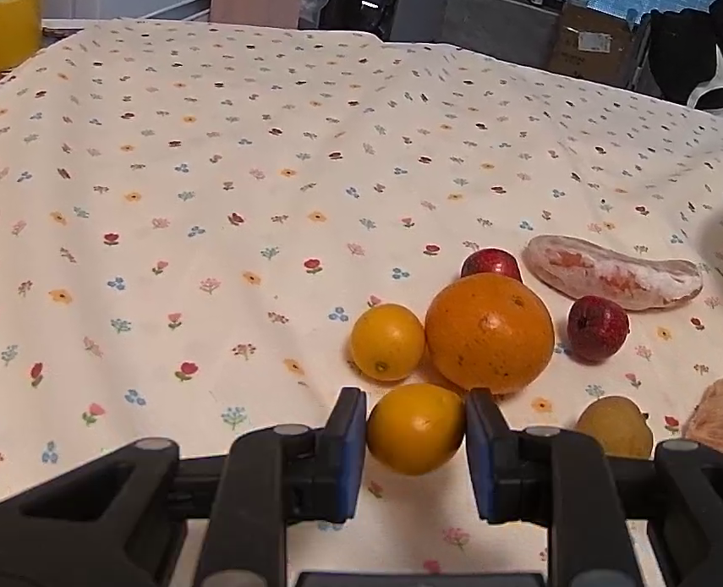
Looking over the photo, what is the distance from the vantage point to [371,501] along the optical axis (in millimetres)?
173

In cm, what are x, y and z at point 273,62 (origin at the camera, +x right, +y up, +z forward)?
(-6.6, 16.5, 43.1)

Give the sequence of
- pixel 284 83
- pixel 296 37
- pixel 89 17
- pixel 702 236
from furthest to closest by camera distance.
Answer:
pixel 89 17 > pixel 296 37 > pixel 284 83 > pixel 702 236

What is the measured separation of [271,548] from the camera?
7.2 centimetres

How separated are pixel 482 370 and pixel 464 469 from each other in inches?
1.26

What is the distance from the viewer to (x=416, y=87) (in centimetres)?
42.1

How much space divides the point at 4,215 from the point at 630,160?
1.242 feet

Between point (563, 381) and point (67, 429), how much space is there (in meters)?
0.172

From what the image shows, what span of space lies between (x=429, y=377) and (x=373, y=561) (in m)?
0.074

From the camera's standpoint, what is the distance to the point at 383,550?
0.531 ft

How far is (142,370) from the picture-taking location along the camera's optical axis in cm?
19.9

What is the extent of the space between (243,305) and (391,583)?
174 mm

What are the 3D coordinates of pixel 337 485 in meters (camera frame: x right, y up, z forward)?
(-0.004, -0.033, 0.106)

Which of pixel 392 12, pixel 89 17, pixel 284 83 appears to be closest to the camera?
pixel 284 83

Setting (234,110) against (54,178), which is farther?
(234,110)

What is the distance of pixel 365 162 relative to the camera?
32.5 centimetres

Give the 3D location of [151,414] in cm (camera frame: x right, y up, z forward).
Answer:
(-6.5, -3.8, 18.6)

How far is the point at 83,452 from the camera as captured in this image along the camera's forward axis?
0.167 m

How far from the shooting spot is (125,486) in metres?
0.085

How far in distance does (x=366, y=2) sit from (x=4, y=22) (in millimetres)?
1582

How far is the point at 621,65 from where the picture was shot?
86.40 inches

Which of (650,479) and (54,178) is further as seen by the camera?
(54,178)

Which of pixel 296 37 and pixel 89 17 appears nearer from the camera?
pixel 296 37
